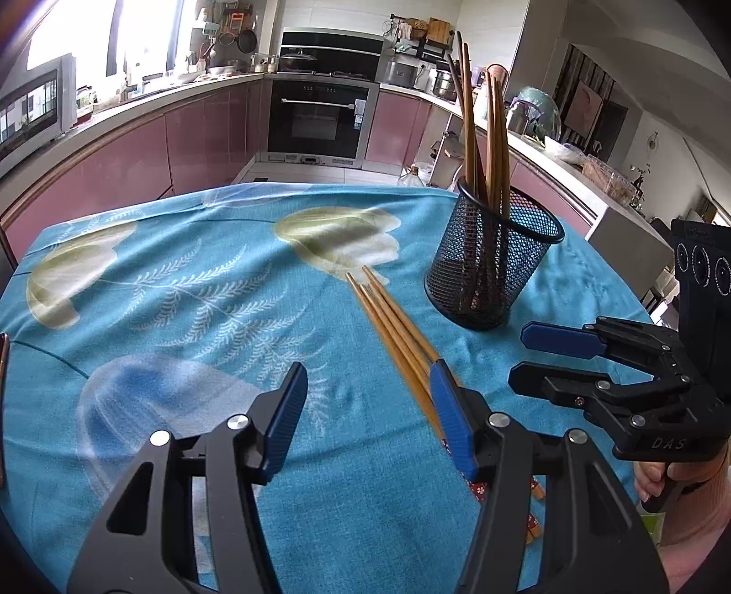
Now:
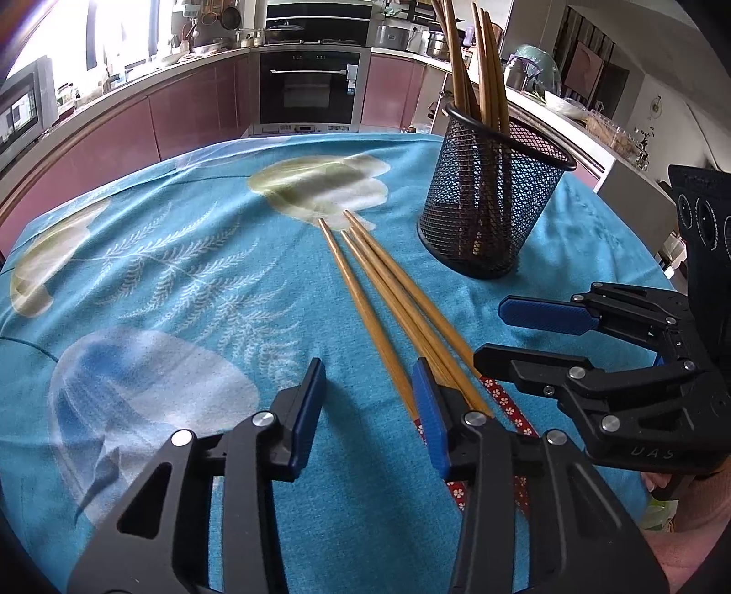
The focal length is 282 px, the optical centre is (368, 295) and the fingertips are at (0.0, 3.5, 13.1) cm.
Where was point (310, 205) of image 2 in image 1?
[332, 257]
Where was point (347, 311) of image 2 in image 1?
[367, 356]
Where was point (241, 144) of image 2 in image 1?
[265, 188]
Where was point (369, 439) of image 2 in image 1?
[385, 459]
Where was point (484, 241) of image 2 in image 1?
[481, 298]
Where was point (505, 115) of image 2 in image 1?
[507, 186]
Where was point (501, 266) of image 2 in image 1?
[494, 319]
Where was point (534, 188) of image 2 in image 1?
[525, 260]
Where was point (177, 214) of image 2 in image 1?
[209, 252]
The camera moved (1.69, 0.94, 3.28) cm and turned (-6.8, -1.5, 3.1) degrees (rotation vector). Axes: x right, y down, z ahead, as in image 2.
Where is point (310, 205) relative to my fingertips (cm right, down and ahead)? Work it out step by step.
In image 1: (332, 257)
Lens distortion: too large to triangulate
Depth ≈ 20.7 cm
Right of the camera ≈ -4.4 cm
Down from the camera ≈ -6.9 cm
From the fingertips = (right, down, depth) - fingertips = (-4.4, -6.9, 20.7) - (0.0, 3.5, 13.1) = (-4.4, -10.4, 7.6) cm
If I closed now, would that point be between the fingertips? no
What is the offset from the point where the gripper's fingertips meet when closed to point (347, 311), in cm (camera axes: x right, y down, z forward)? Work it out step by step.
In image 1: (367, 356)
Lens distortion: small
Corrected for the turn = (367, 356) rotated by (6.8, 1.5, -3.1) degrees = (377, 321)
Parallax in x = 377 - 347 = 30 px
Pixels from centre = 377 - 368 = 9 px
Depth = (focal length * move right - pixels from centre * move ahead) / parallax = (282 * 1.69 - 9 * 3.28) / 30 = (476.58 - 29.52) / 30 = 447.06 / 30 = 14.9 cm
Right of the camera = (x - centre x) * depth / focal length = (347 - 368) * 14.9 / 282 = -1.1 cm
Down from the camera = (y - centre y) * depth / focal length = (311 - 295) * 14.9 / 282 = 0.8 cm
From the fingertips = (right, down, depth) - fingertips = (-1.1, 0.8, 14.9) - (0.0, 3.5, 13.1) = (-1.1, -2.7, 1.8) cm
If I closed now, would that point be between the fingertips? no
